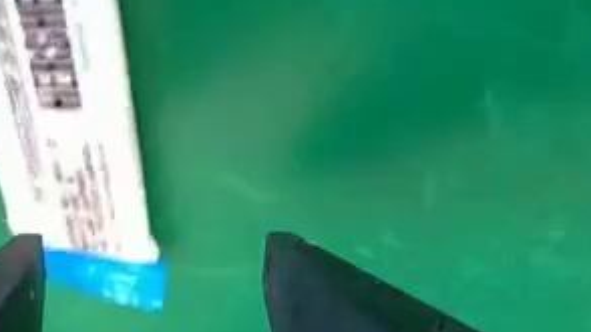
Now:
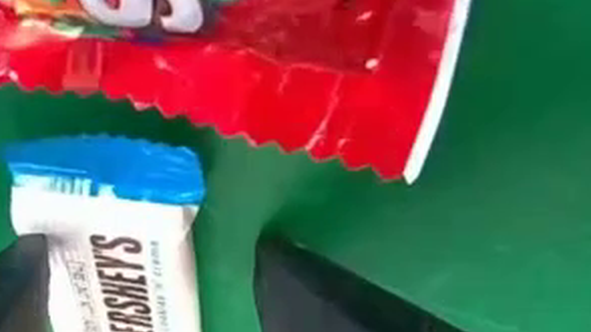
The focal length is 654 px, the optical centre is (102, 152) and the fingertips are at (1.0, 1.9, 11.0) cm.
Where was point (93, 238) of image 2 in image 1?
out of view
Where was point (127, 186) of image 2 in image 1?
out of view
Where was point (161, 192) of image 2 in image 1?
out of view
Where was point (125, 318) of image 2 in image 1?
[47, 64]
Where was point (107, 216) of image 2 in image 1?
out of view
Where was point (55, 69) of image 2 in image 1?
out of view
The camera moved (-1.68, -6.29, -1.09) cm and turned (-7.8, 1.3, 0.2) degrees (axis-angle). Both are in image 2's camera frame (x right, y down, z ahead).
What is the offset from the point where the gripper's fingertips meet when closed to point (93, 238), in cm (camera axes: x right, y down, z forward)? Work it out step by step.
In image 1: out of view, so can't triangulate
Depth ≈ 11.3 cm
Right of the camera = (x − centre x) × depth / focal length = (93 − 102) × 11.3 / 654 = -0.2 cm
Down from the camera = (y − centre y) × depth / focal length = (238 − 152) × 11.3 / 654 = 1.5 cm
From the fingertips = (right, down, depth) − fingertips = (-0.2, 1.5, 11.3) − (1.0, 1.9, 11.0) = (-1.2, -0.4, 0.3) cm
Between the fingers? yes
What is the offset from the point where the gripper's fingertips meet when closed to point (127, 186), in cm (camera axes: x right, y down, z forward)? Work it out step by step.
In image 1: out of view, so can't triangulate
Depth ≈ 10.4 cm
Right of the camera = (x − centre x) × depth / focal length = (127 − 102) × 10.4 / 654 = 0.4 cm
Down from the camera = (y − centre y) × depth / focal length = (186 − 152) × 10.4 / 654 = 0.5 cm
From the fingertips = (right, down, depth) − fingertips = (0.4, 0.5, 10.4) − (1.0, 1.9, 11.0) = (-0.6, -1.4, -0.6) cm
Between the fingers? maybe
